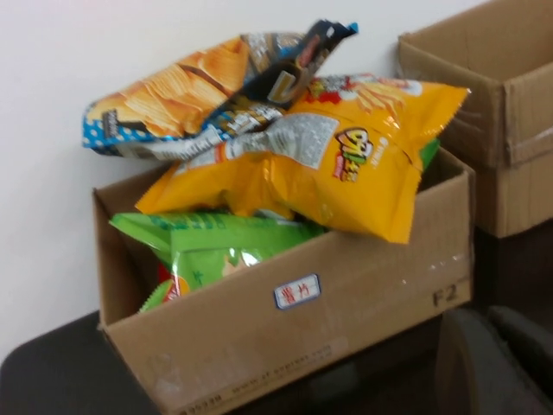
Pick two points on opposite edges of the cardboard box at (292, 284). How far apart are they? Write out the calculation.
True size ≈ 32.9 cm
Edge pixels: (100, 297), (471, 273)
Size in the image = √((471 − 100)² + (297 − 273)²) = 372 px
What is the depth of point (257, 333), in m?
0.408
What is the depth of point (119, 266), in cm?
48.4
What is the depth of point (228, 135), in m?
0.408
